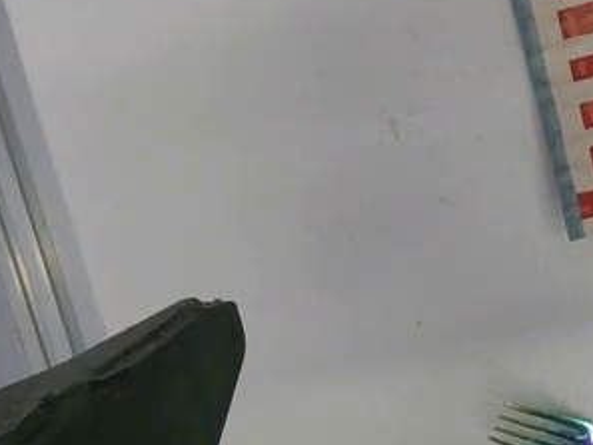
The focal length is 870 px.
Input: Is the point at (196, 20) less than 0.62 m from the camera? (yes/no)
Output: yes
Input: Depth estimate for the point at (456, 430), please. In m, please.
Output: Somewhere near 0.375 m.
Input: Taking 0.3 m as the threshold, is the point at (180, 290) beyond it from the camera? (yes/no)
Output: yes
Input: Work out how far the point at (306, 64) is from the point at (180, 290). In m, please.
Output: I get 0.118 m.
